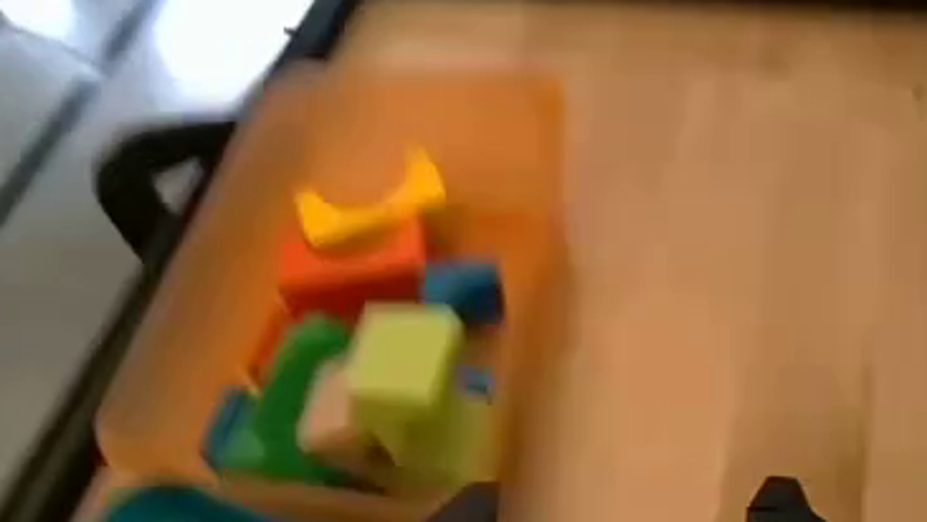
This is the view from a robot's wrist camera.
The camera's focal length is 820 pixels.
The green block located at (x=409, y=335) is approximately 3.0 centimeters in width.
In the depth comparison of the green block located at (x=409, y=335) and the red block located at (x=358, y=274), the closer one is the green block.
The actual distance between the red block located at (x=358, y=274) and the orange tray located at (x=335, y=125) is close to 8.2 centimeters.
